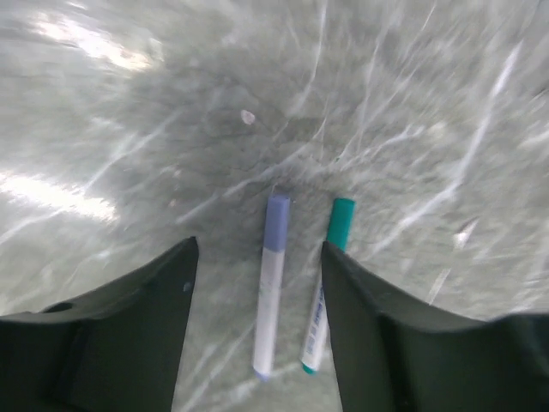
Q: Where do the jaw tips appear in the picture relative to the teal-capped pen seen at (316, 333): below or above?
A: Above
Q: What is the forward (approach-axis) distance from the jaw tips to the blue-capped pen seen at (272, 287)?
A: 0.011m
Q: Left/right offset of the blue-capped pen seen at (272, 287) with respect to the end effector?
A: Right 0.005m
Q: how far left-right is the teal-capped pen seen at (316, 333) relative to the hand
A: Right 0.035m
